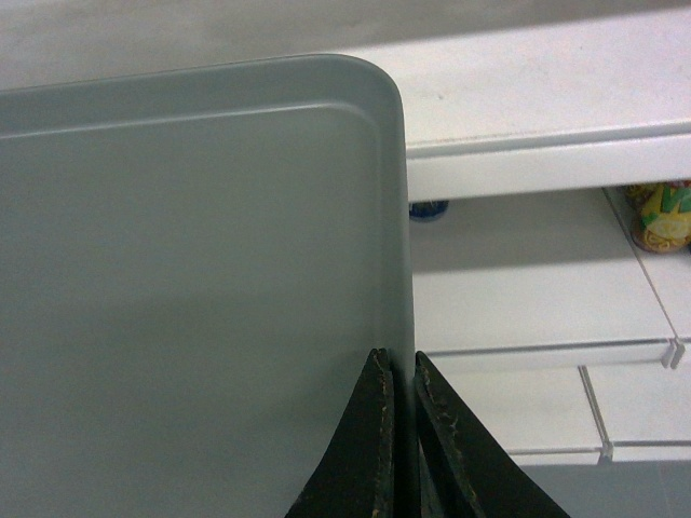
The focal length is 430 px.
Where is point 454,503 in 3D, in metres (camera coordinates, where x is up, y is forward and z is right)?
(-0.035, 0.064, 0.015)

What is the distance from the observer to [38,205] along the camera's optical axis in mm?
157

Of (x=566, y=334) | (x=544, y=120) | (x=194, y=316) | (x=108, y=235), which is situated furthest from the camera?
(x=566, y=334)

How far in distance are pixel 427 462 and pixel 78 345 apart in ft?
0.341

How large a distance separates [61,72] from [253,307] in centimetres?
37.6

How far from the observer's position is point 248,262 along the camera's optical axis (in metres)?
0.131

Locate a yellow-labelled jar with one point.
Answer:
[661, 215]

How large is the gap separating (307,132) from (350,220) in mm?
45

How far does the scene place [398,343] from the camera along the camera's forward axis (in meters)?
0.099

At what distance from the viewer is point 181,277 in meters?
0.130

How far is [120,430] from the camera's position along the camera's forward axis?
0.355 feet

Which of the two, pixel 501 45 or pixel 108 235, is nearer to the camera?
pixel 108 235

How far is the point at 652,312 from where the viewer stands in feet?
1.653

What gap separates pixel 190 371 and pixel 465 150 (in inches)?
7.74

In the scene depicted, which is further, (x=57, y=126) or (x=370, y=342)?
(x=57, y=126)

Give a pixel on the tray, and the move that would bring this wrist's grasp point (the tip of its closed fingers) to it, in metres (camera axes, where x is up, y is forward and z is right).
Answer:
[195,270], offset (0.022, 0.030, -0.057)

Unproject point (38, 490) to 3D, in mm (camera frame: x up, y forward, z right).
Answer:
(-54, 103, -76)

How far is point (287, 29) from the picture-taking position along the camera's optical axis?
0.369 metres

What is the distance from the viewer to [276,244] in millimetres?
134
